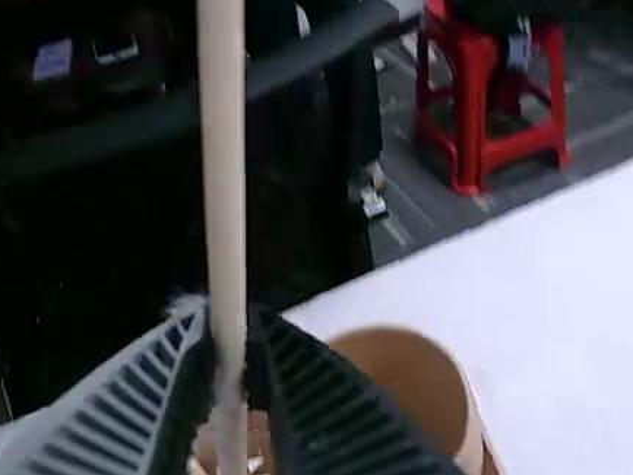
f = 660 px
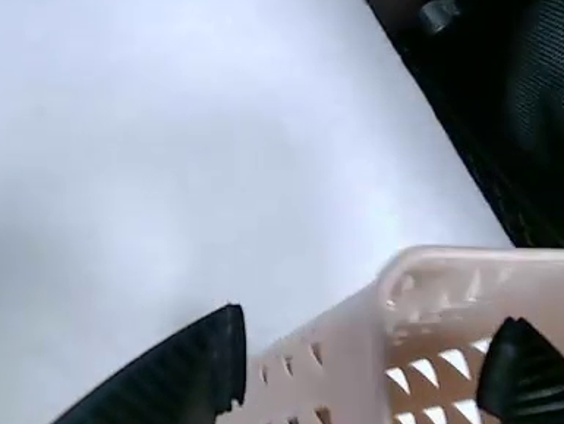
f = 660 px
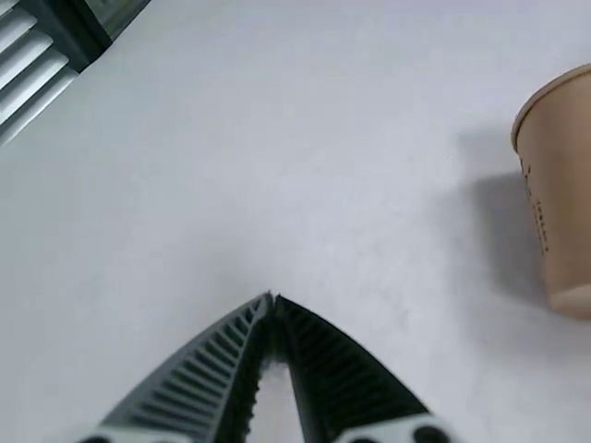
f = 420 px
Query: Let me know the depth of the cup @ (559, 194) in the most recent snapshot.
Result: Maybe 0.148 meters.
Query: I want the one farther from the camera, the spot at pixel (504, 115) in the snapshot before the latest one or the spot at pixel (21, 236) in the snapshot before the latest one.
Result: The spot at pixel (504, 115) in the snapshot before the latest one is deeper.
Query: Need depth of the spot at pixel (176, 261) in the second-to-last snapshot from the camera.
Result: I'd say 0.300 meters.
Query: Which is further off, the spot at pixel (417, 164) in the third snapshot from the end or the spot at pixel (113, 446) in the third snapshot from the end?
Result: The more distant is the spot at pixel (417, 164) in the third snapshot from the end.
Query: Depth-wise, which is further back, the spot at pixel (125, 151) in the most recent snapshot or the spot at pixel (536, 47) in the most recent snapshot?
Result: Looks like the spot at pixel (125, 151) in the most recent snapshot.
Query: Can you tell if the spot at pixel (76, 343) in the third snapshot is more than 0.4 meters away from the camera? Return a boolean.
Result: false
